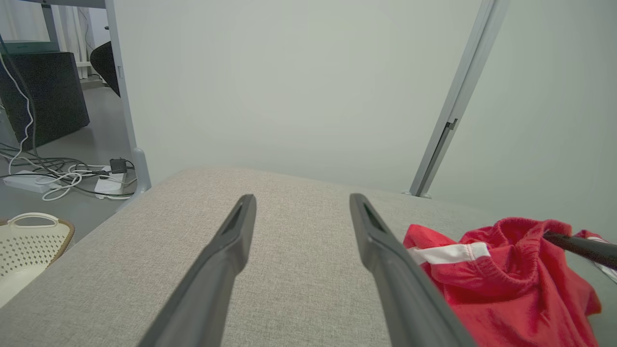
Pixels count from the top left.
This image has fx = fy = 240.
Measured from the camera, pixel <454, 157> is 30.1in away.
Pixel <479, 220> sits 18.0in from the camera.
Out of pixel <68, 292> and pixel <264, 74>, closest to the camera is pixel <68, 292>.
